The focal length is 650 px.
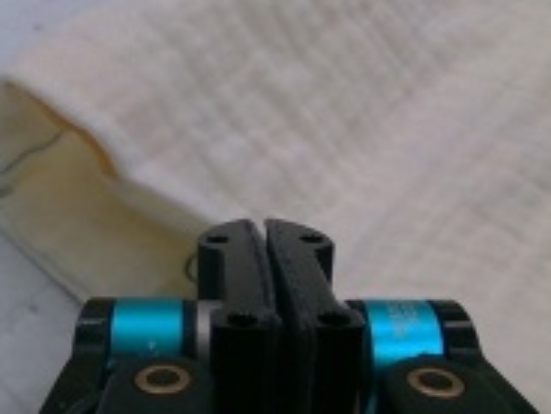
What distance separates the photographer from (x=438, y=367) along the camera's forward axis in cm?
7.5

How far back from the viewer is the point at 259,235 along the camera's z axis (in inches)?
4.02

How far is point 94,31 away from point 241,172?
39 mm

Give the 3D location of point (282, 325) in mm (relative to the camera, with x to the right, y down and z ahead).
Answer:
(1, 16, 87)

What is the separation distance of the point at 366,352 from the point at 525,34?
155 millimetres

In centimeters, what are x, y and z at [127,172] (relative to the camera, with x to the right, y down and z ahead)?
(-2.5, -0.6, 10.6)

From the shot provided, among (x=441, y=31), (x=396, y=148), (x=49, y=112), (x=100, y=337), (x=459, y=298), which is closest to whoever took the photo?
(x=100, y=337)

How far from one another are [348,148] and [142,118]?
5.8 cm

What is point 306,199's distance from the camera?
13.8 centimetres

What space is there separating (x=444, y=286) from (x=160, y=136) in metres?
0.06

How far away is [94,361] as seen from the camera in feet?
0.26

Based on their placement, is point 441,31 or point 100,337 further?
point 441,31

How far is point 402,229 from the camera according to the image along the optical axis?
0.450 ft

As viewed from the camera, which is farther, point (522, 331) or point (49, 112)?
point (522, 331)

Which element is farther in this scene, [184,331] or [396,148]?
[396,148]

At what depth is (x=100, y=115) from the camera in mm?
108

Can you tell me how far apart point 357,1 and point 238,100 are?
57 mm

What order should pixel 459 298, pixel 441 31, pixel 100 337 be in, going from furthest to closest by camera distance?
pixel 441 31
pixel 459 298
pixel 100 337

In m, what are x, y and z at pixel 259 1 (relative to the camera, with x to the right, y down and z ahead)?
(-0.004, -0.047, 0.153)

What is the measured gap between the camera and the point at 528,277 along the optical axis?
0.15 meters

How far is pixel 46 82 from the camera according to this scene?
10.5cm

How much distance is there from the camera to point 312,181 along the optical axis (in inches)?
5.61

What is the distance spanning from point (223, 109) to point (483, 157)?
0.228 ft
